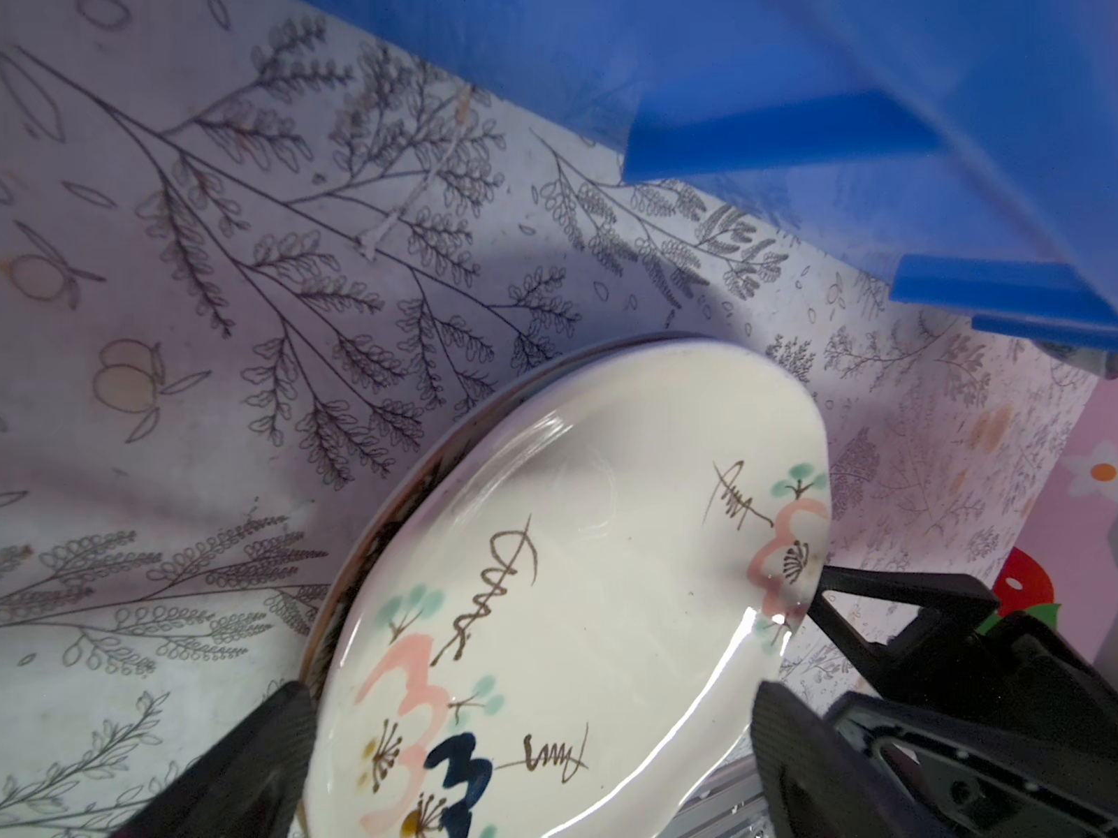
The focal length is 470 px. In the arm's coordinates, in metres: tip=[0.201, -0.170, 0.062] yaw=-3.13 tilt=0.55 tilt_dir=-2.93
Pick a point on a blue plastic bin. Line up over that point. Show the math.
Blue plastic bin: pixel (832, 100)
Going straight down, the gripper lands at: (460, 602)
Offset right in the picture ≈ 0.043 m
Offset up in the picture ≈ 0.101 m
Picture right, in the arm's axes = (cos(yaw), sin(yaw)) = (cos(-3.13), sin(-3.13)) = (-1.000, -0.012)
Picture up, in the arm's axes = (-sin(yaw), cos(yaw)) = (0.012, -1.000)
Move = offset right × picture right + offset up × picture up = 0.043 × (-1.000, -0.012) + 0.101 × (0.012, -1.000) = (-0.042, -0.102) m
Goal = tip + move = (0.201, -0.170) + (-0.042, -0.102) = (0.159, -0.272) m
Distance to move = √((-0.042)² + (-0.102)²) = 0.110 m
Lined up before moving (within 0.02 m)? 0.110 ≥ 0.02, so no
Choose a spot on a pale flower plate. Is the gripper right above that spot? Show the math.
Pale flower plate: pixel (576, 612)
Going straight down, the gripper lands at: (460, 602)
Offset right in the picture ≈ 0.041 m
Offset up in the picture ≈ -0.023 m
Picture right, in the arm's axes = (cos(yaw), sin(yaw)) = (cos(-3.13), sin(-3.13)) = (-1.000, -0.012)
Picture up, in the arm's axes = (-sin(yaw), cos(yaw)) = (0.012, -1.000)
Move = offset right × picture right + offset up × picture up = 0.041 × (-1.000, -0.012) + (-0.023) × (0.012, -1.000) = (-0.041, 0.023) m
Goal = tip + move = (0.201, -0.170) + (-0.041, 0.023) = (0.160, -0.147) m
Distance to move = √((-0.041)² + 0.023²) = 0.047 m
Lined up (within 0.02 m)? 0.047 ≥ 0.02, so no
